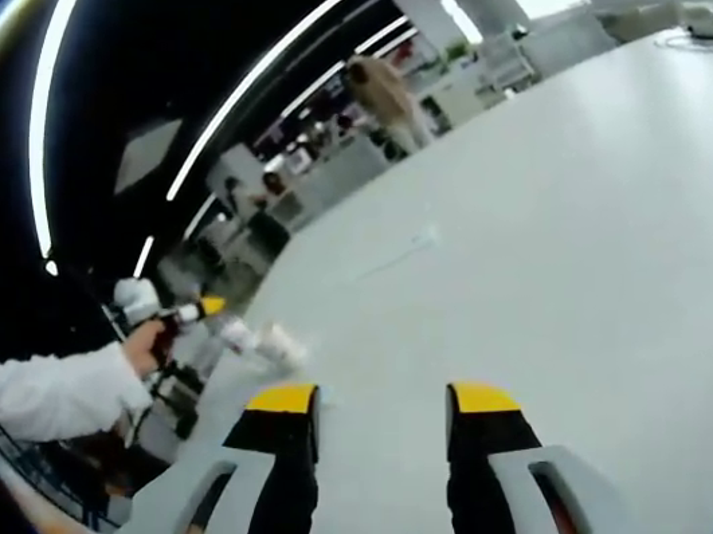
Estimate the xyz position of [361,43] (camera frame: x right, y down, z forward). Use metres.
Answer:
(0.025, -4.329, 4.271)

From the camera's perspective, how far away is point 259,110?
4.564 m

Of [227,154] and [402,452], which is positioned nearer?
[402,452]

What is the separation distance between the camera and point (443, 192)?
559 millimetres

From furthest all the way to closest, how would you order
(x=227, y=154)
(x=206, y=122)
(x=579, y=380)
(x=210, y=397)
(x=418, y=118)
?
(x=227, y=154) > (x=206, y=122) > (x=418, y=118) > (x=210, y=397) > (x=579, y=380)

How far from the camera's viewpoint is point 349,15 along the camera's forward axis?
3.716 metres

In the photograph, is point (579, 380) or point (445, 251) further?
point (445, 251)

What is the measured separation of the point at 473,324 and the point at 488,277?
67 mm

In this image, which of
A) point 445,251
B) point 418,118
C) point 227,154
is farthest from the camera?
point 227,154

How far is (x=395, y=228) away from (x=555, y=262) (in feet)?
1.220

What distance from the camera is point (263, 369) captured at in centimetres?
50.2

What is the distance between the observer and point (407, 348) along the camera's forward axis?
326 mm

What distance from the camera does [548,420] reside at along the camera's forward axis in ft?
0.514

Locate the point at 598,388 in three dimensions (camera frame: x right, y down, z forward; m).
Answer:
(0.179, 0.095, 0.141)

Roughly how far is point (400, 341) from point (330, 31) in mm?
5692

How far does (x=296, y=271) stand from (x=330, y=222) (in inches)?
9.53

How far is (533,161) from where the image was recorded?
40.2cm

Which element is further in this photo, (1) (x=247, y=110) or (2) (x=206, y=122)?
(1) (x=247, y=110)

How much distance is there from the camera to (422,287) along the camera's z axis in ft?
1.280

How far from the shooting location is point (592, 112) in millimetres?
354

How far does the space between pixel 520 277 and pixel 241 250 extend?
4556mm

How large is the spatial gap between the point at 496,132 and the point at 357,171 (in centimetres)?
65.9

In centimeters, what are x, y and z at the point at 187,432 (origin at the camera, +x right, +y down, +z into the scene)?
(-46.1, 44.5, 56.7)
